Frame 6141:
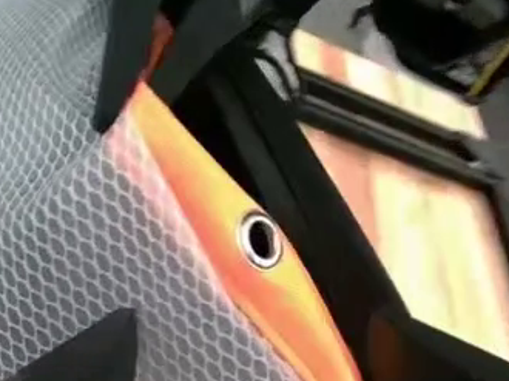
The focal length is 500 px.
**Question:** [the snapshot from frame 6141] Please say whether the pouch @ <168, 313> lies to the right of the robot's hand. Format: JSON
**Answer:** {"answer": false}

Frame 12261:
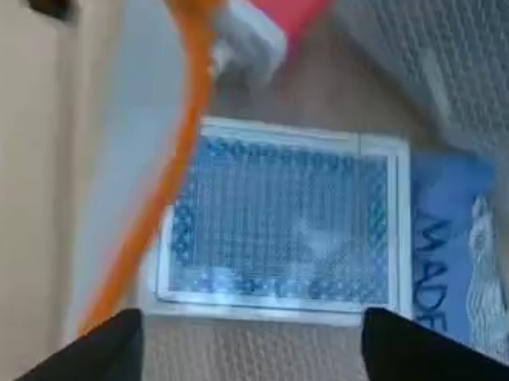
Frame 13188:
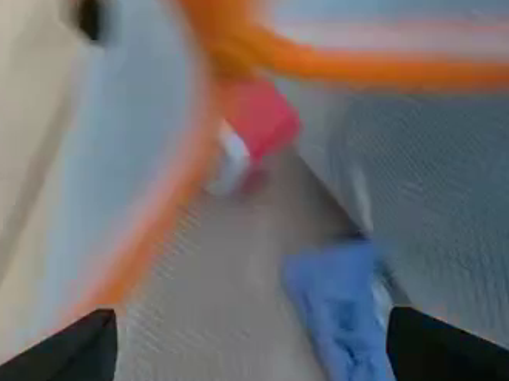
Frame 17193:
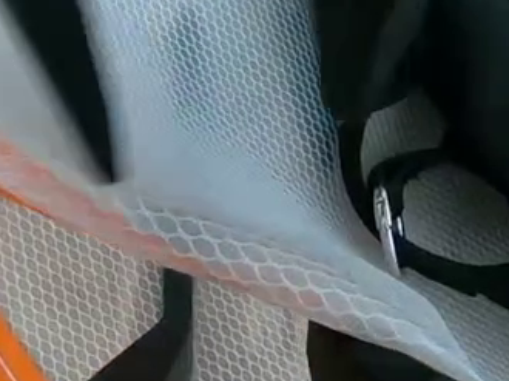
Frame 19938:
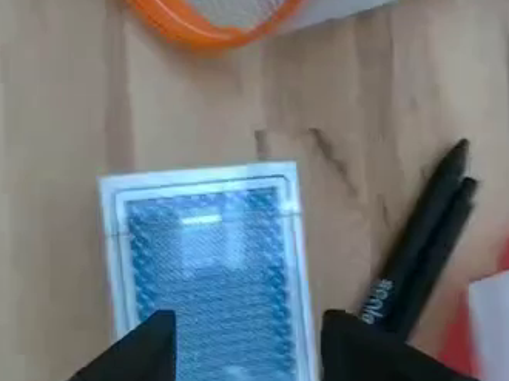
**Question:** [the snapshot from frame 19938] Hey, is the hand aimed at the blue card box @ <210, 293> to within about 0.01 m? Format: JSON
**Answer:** {"answer": false}

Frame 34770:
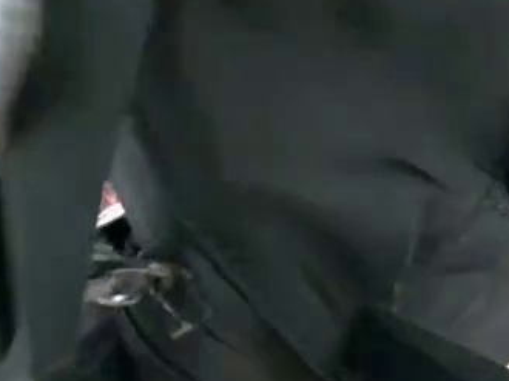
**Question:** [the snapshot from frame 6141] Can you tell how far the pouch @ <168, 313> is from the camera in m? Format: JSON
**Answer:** {"answer_m": 0.107}

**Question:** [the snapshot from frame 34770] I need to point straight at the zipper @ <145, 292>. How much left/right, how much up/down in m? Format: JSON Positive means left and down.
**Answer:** {"left_m": 0.021, "down_m": -0.014}

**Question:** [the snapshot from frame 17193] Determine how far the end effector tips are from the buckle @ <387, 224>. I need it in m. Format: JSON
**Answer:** {"answer_m": 0.092}

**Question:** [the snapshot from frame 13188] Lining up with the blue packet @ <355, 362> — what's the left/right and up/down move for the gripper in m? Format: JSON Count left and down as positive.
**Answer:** {"left_m": -0.050, "down_m": 0.059}

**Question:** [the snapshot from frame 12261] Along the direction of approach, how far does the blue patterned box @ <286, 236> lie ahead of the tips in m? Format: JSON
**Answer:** {"answer_m": 0.076}

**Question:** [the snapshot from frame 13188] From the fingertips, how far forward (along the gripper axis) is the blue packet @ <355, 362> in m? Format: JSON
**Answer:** {"answer_m": 0.073}

